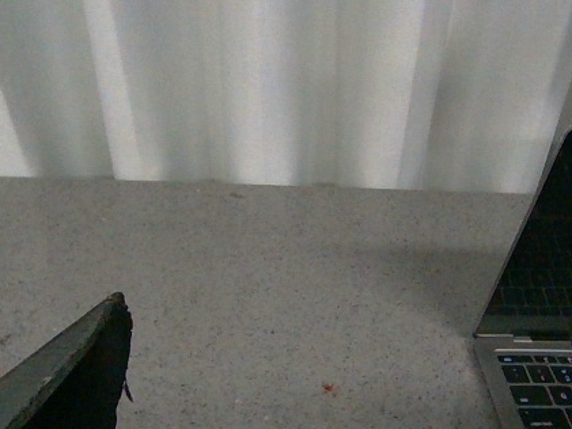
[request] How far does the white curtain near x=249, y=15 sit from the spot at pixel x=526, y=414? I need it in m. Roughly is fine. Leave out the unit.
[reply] 0.42
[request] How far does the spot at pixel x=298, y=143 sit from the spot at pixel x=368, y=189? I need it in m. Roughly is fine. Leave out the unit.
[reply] 0.10
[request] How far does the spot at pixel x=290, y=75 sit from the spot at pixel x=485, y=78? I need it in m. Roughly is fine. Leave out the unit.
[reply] 0.21
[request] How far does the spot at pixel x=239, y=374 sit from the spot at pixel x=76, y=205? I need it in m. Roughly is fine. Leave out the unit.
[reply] 0.30
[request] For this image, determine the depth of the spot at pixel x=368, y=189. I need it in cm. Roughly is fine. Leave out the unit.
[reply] 64
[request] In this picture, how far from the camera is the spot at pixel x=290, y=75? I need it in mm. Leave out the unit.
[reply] 564
